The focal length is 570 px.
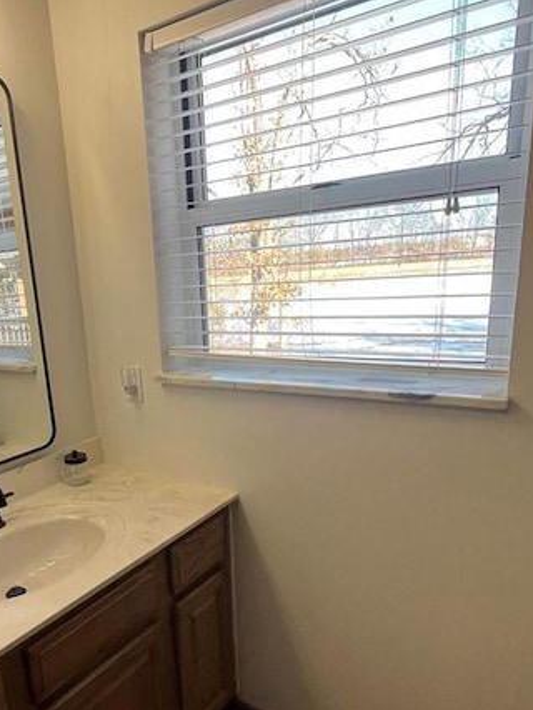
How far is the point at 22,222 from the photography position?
1.60 metres

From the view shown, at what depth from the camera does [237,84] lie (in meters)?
1.55

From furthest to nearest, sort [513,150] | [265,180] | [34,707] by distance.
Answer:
[265,180] → [513,150] → [34,707]

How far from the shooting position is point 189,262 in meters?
1.69

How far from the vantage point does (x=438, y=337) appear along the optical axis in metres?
1.40

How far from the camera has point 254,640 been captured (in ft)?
5.61

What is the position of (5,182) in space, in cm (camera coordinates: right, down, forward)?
(-74, -47, 157)

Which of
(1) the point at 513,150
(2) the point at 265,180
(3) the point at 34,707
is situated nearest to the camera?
(3) the point at 34,707

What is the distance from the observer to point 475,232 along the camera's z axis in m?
1.35

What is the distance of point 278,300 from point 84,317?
67 centimetres

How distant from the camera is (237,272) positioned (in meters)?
1.62

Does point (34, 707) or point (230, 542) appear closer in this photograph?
point (34, 707)

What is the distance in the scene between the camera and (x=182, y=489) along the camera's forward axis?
1672 mm

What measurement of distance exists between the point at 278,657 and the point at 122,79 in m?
1.73

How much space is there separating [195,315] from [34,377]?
524mm

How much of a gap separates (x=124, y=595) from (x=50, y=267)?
100 centimetres

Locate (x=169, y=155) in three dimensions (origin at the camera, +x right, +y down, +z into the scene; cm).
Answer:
(-29, -53, 165)

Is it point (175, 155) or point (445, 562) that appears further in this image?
point (175, 155)

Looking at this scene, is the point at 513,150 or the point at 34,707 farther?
the point at 513,150

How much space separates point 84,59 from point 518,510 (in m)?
1.62

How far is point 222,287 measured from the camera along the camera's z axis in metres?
1.65

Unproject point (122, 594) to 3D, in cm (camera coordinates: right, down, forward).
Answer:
(-34, 57, 123)

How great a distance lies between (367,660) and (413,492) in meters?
0.54
